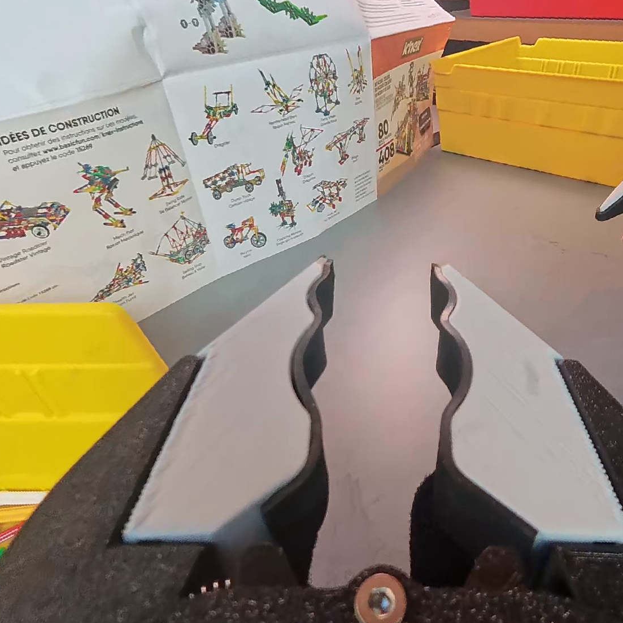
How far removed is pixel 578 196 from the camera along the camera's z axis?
415 mm

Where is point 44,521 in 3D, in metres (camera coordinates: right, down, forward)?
(-0.036, 0.029, 0.072)

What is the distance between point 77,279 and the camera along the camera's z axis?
30.3 centimetres

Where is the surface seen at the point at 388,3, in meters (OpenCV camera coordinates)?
(0.078, -0.296, 0.429)

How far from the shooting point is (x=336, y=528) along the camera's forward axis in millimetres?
200

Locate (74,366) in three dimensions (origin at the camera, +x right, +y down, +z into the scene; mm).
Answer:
(-87, 21, 192)

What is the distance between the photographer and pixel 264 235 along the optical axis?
387mm

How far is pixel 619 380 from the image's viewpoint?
9.12 inches

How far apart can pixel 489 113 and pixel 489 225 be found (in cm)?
17.0

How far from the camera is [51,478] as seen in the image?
0.232m

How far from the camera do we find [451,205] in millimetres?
436

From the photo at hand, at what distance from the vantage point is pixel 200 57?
30.3 centimetres

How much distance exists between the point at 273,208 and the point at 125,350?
224 mm

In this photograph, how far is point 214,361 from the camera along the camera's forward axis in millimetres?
99
